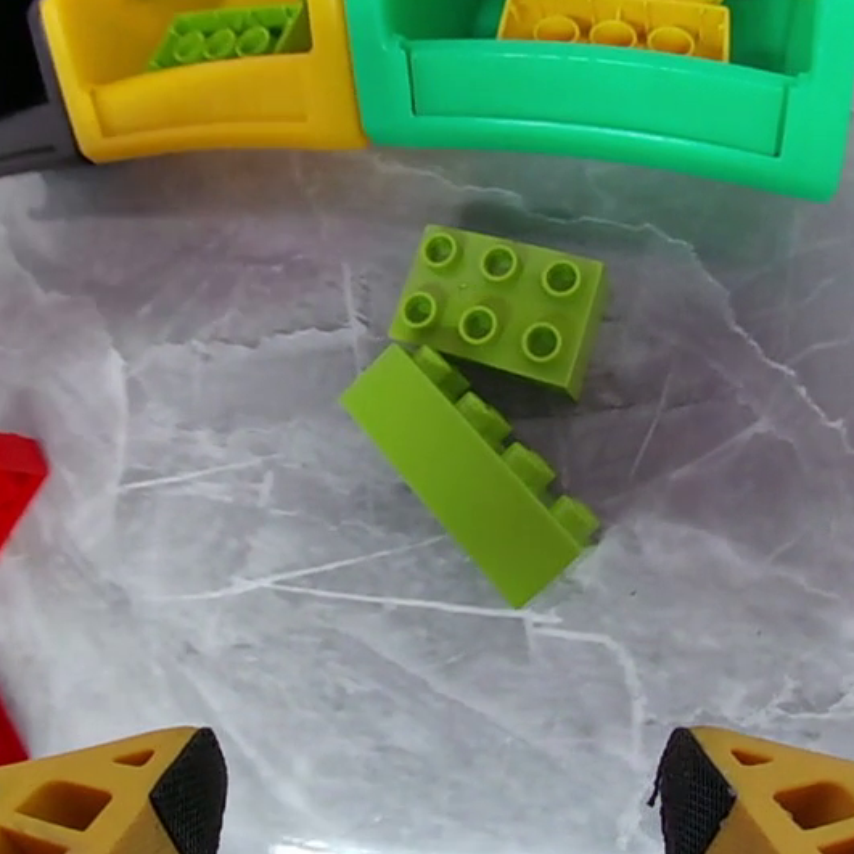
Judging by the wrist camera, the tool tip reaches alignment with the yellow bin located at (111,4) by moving up.
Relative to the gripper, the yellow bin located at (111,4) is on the left.
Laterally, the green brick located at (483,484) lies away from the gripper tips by 0.3 in to the right.
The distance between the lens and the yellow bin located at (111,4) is 7.3 in.
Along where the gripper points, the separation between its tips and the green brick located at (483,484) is 2.6 in.
